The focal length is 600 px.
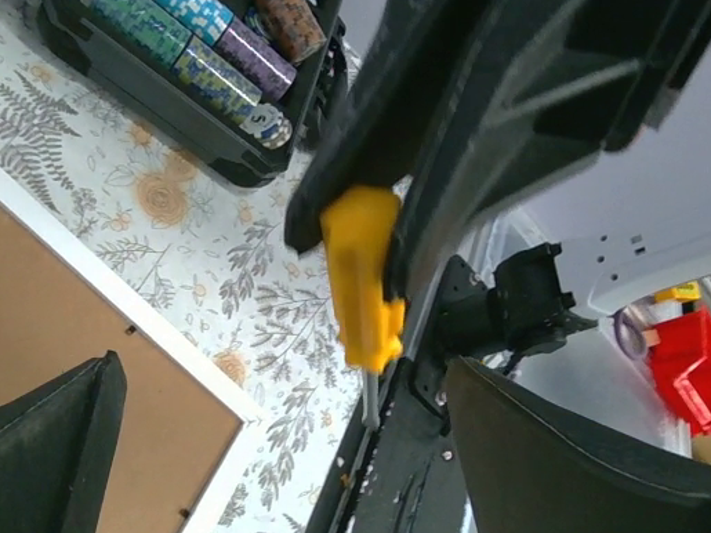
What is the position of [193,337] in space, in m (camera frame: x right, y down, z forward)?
(-0.118, 0.052, 0.419)

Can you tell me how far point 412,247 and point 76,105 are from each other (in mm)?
397

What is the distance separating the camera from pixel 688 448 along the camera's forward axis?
991mm

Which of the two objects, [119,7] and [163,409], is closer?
[163,409]

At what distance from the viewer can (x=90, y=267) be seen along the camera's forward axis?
0.36 m

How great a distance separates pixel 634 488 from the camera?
0.230ft

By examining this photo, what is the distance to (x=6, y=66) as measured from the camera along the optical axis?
39.2 centimetres

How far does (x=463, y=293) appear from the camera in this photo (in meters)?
0.67

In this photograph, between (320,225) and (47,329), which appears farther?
(47,329)

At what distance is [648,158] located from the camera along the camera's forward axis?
0.79 m

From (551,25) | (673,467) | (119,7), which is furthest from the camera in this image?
(119,7)

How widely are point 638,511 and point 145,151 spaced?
44.4 centimetres

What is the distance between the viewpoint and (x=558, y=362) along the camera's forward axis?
0.79 m

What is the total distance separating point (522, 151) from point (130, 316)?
29.1 cm

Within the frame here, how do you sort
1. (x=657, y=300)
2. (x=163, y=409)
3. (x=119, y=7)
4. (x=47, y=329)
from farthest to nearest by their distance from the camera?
(x=657, y=300)
(x=119, y=7)
(x=163, y=409)
(x=47, y=329)

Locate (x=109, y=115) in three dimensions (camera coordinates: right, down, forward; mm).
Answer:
(-188, -115, 439)

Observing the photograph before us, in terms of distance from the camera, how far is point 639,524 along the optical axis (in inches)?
2.70

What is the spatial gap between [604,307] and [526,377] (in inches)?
9.17

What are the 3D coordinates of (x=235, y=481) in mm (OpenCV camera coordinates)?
(-78, 139, 373)

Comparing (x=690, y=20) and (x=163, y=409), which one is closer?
(x=690, y=20)

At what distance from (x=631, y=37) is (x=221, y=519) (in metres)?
0.36

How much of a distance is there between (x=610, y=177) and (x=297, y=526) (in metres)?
0.63

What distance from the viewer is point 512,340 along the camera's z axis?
1.839ft
